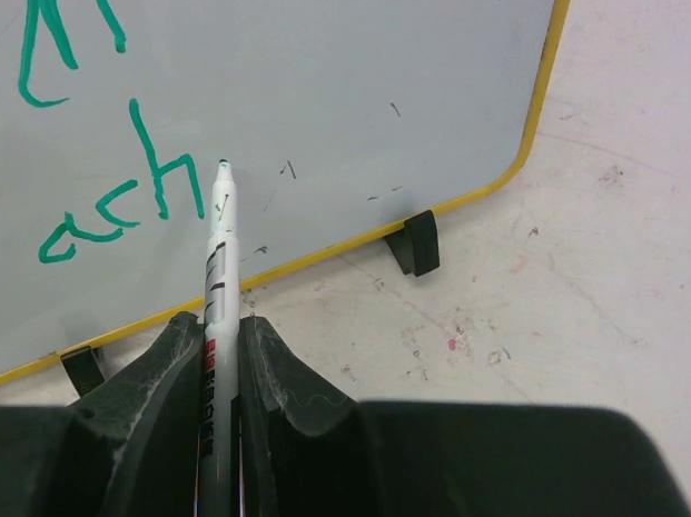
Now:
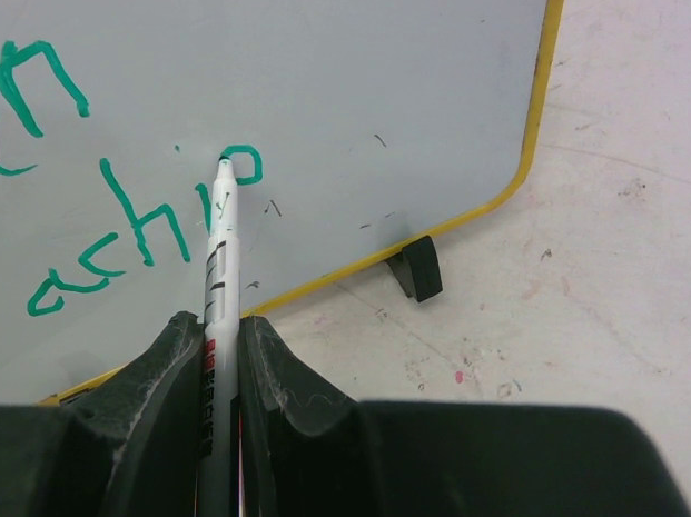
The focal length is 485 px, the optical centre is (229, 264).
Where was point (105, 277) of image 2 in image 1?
[119, 227]
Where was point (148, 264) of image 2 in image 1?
[163, 216]
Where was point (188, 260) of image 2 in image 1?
[202, 217]
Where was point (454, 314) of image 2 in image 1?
[447, 285]
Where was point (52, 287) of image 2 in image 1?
[66, 233]
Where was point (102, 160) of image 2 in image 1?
[132, 101]
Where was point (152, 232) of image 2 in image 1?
[171, 183]
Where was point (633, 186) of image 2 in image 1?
[612, 172]
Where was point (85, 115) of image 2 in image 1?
[121, 50]
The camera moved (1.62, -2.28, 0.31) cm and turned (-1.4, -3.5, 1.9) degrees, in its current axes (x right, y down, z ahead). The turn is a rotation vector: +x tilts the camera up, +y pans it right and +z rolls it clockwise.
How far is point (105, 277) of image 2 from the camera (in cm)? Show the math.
Same point in image 1: (119, 227)
Lens distortion: small
Without the rotation = (119, 227) rotated by (1.4, 3.5, -1.9) degrees = (148, 219)
Parallax in y = 219 - 277 = -58 px
Pixels from centre = 219 - 264 = -45 px
Depth = (focal length · move down - pixels from centre · move ahead) / parallax = (485 · (-2.28) - (-45) · 0.31) / (-58) = (-1105.8 - (-13.95)) / (-58) = -1091.85 / (-58) = 18.8 cm
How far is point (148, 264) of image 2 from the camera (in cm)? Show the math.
Same point in image 1: (163, 216)
Lens distortion: small
Without the rotation = (163, 216) rotated by (1.4, 3.5, -1.9) degrees = (191, 206)
Parallax in y = 206 - 264 = -58 px
Pixels from centre = 206 - 264 = -58 px
Depth = (focal length · move down - pixels from centre · move ahead) / parallax = (485 · (-2.28) - (-58) · 0.31) / (-58) = (-1105.8 - (-17.98)) / (-58) = -1087.82 / (-58) = 18.8 cm
